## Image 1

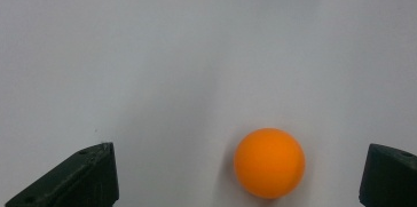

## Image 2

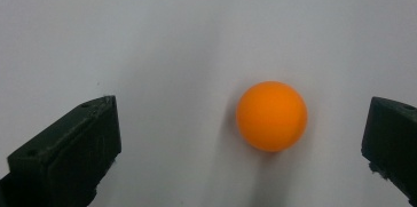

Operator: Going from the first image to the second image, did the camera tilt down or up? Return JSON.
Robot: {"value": "down"}
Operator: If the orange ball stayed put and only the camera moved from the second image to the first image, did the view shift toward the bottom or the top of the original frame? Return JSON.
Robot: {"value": "the top"}
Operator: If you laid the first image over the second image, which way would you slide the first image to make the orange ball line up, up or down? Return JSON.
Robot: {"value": "up"}
